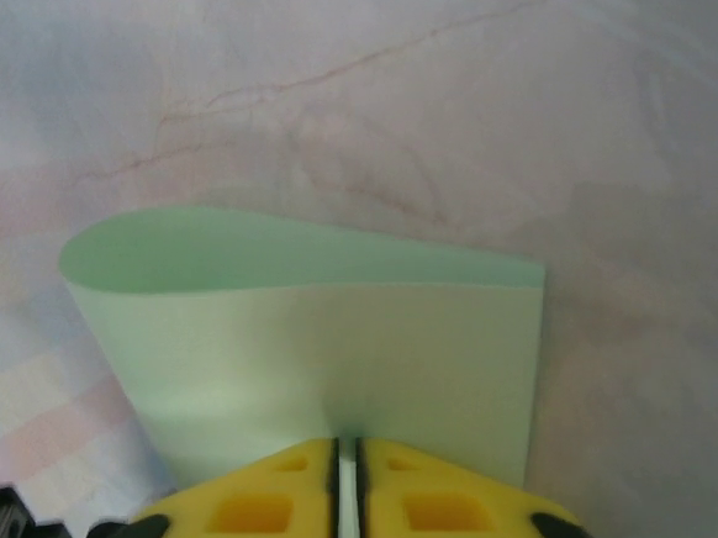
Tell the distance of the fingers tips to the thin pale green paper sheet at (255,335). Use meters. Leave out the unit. 0.031
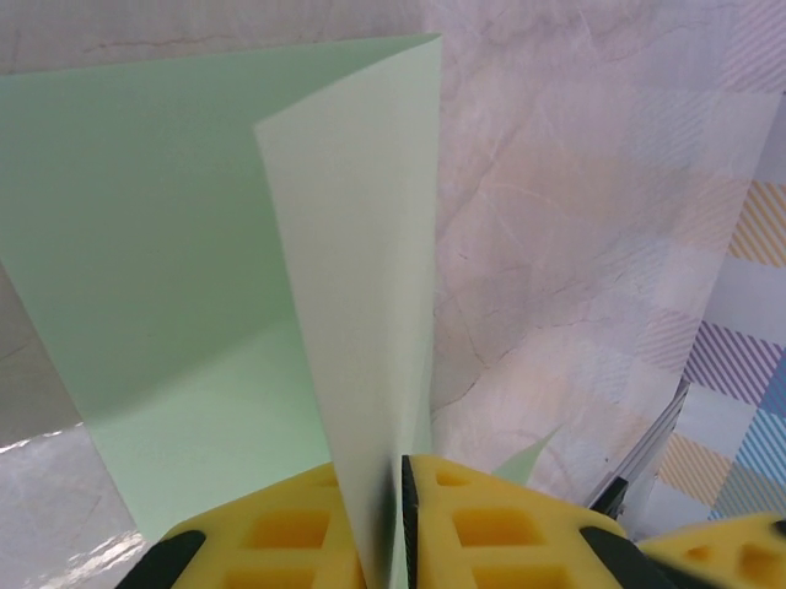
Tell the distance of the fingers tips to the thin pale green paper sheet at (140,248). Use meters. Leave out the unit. 0.063
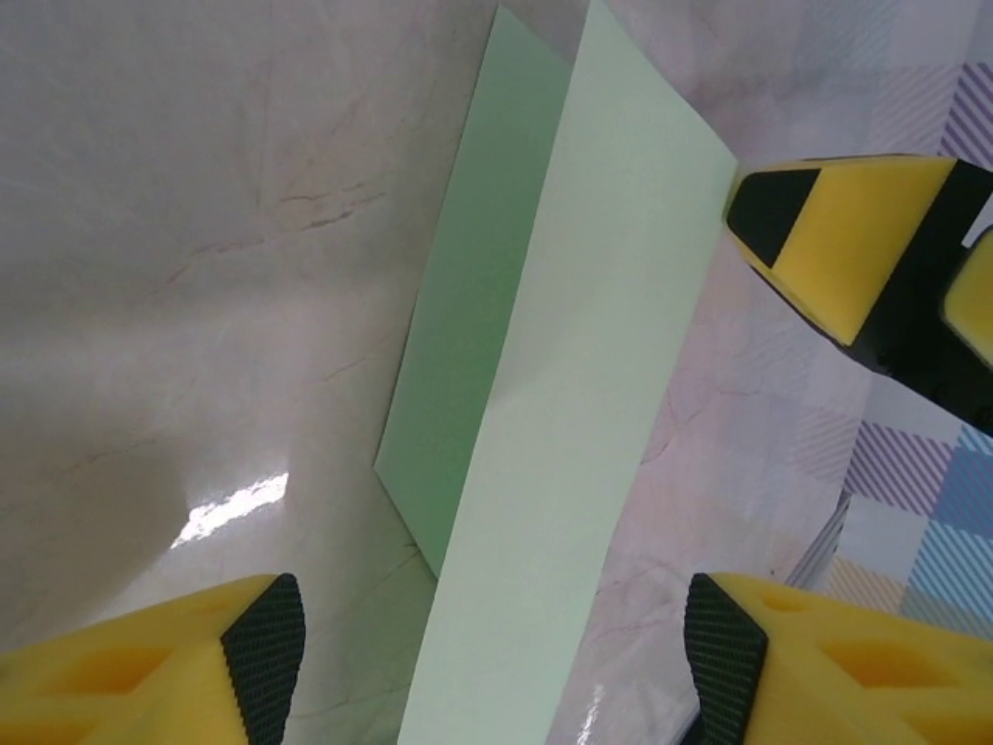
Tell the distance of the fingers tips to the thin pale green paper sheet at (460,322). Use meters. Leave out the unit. 0.052
